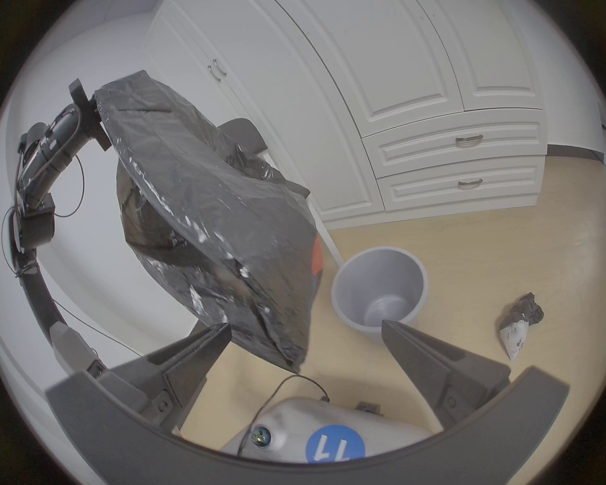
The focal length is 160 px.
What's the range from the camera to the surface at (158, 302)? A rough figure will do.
About 72 centimeters.
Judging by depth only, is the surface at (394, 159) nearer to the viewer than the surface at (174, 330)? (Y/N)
Y
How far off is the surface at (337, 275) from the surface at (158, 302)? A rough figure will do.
They're about 100 centimeters apart.
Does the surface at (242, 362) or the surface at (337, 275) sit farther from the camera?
The farther one is the surface at (242, 362).
